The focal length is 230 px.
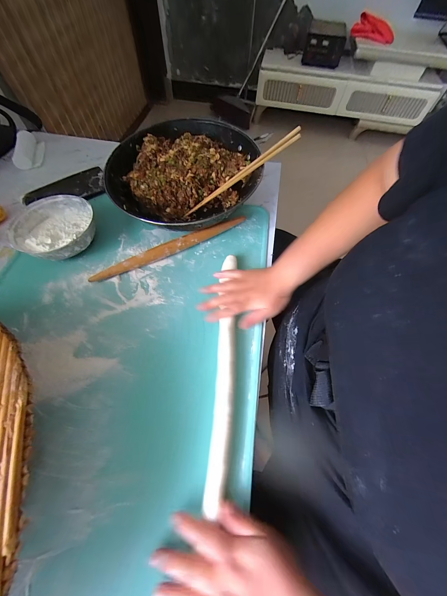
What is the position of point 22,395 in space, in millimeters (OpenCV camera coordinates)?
(-199, 94, 233)

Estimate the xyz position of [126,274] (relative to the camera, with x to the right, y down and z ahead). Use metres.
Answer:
(-0.186, -0.049, 0.435)

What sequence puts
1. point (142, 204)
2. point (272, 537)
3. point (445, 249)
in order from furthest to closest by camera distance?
point (142, 204) → point (272, 537) → point (445, 249)

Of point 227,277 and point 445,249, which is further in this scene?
point 227,277

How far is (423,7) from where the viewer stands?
1.205 metres

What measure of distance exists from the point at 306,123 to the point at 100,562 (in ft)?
7.269

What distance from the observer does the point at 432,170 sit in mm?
211

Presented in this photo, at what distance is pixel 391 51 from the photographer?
1278 millimetres

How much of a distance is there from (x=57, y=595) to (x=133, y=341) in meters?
0.273

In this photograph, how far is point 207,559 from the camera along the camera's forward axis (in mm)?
254

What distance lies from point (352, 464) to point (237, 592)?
0.186 m

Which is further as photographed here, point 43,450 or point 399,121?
point 399,121

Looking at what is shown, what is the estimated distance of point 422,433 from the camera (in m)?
0.140

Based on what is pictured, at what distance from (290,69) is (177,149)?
1672 mm

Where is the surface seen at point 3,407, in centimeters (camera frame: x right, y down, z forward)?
(-21.0, 10.3, 22.5)

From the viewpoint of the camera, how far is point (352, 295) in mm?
198

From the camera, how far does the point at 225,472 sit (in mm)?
292

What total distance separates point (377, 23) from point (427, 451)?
2.209 meters

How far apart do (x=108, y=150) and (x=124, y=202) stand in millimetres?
283

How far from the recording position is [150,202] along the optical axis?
472mm

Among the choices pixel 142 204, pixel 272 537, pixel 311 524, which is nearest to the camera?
pixel 272 537

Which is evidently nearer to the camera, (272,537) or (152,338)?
(272,537)

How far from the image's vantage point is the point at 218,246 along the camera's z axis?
0.471 m
